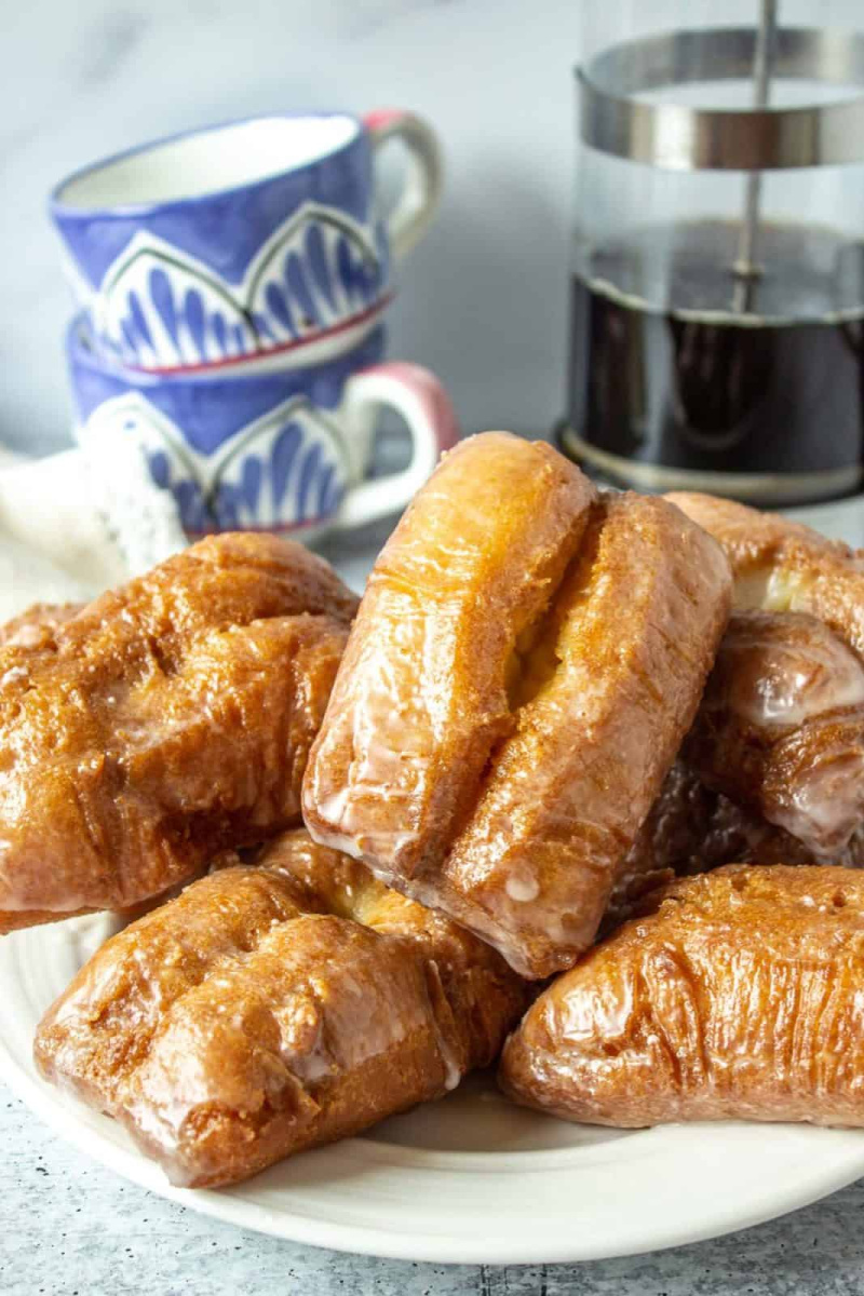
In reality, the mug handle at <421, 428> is 3.2 cm wide.
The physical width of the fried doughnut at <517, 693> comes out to 6.8 cm.
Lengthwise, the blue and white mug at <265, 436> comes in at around 11.0 cm.
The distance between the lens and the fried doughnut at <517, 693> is 48.4 cm.
